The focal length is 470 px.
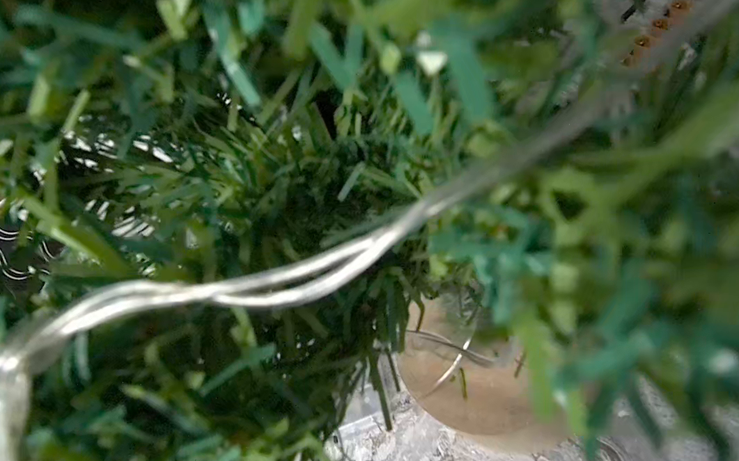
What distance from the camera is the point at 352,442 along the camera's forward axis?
293 mm

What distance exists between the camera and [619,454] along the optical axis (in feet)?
0.75

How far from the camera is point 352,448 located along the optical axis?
0.29 m

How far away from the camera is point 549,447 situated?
24.0cm
